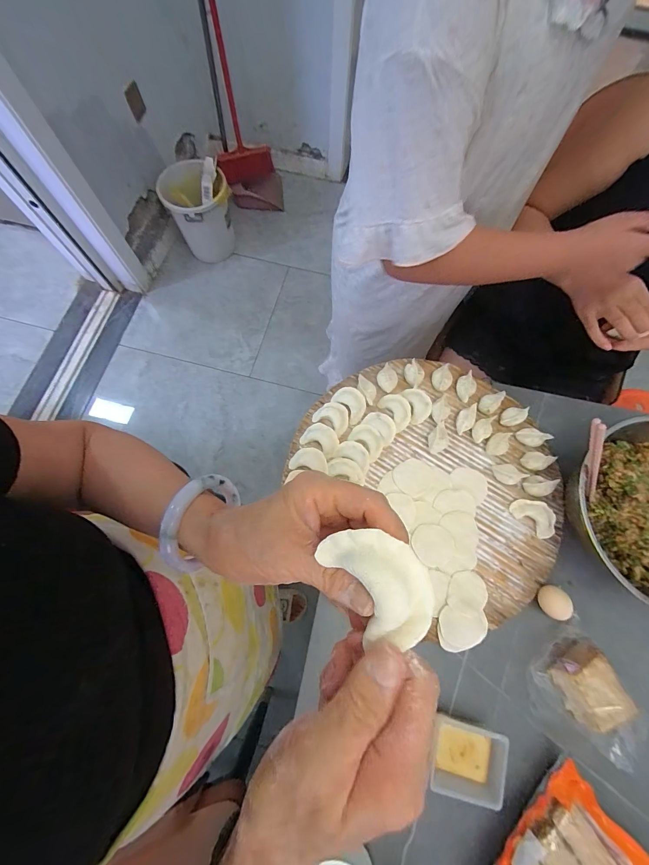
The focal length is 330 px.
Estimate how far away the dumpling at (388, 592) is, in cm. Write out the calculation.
Edge pixels: (347, 530), (413, 648)
Physical size: about 6.6 cm
Size in pixels = sqrt((413 - 347)^2 + (648 - 530)^2) = 135 px
Depth = focal length * physical size / size in pixels = 330 * 6.6 / 135 = 16.1 cm
